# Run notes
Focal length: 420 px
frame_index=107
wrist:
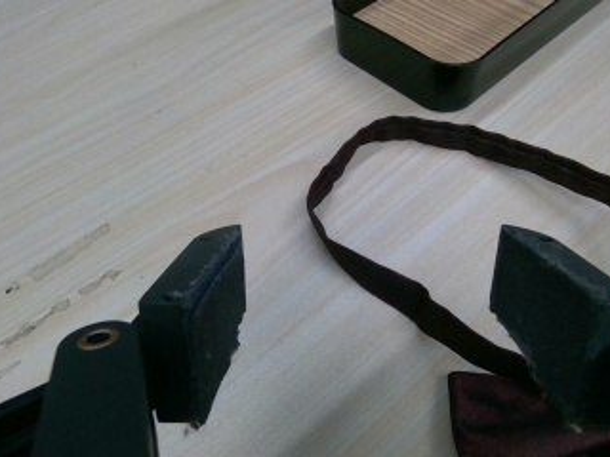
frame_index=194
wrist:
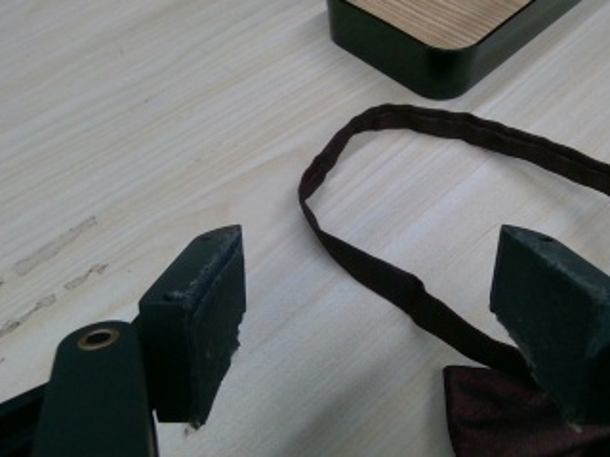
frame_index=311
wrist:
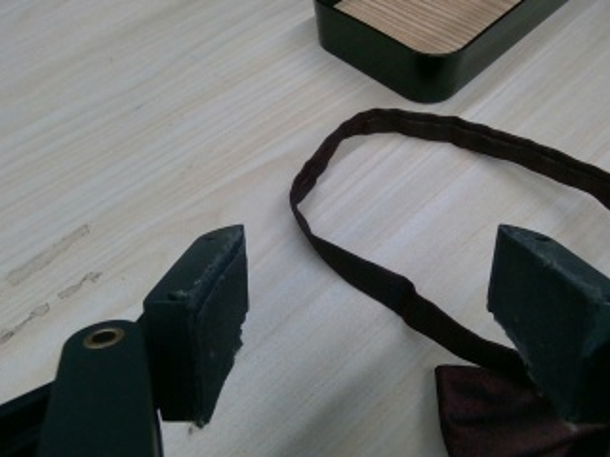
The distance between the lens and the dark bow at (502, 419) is 13.0 centimeters.
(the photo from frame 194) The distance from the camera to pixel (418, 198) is 18.3 centimeters.
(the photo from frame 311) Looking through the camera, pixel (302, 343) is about 15.8 centimeters away.
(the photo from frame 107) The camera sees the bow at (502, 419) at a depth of 13.1 centimeters.
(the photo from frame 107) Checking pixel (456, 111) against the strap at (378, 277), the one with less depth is the strap at (378, 277).
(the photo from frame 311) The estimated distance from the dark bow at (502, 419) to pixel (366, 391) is 4.6 centimeters.
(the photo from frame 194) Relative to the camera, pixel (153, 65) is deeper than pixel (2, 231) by 5.2 centimeters.
